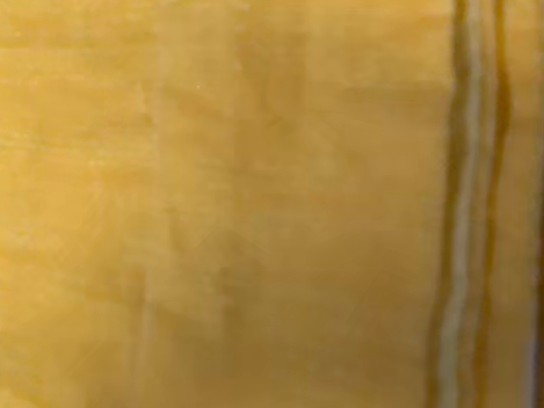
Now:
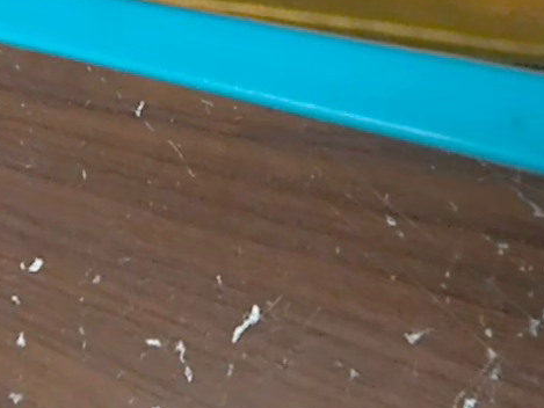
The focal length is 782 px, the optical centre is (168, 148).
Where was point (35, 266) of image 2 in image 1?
out of view
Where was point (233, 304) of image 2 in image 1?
out of view
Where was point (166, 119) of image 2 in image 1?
out of view
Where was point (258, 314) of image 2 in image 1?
out of view
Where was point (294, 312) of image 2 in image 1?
out of view
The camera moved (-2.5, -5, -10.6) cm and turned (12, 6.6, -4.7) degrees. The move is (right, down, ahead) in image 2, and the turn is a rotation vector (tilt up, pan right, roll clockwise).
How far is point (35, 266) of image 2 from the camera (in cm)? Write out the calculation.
Match in image 1: out of view, so can't triangulate
Depth ≈ 27.9 cm
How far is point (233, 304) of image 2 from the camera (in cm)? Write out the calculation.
Match in image 1: out of view, so can't triangulate
Depth ≈ 24.3 cm
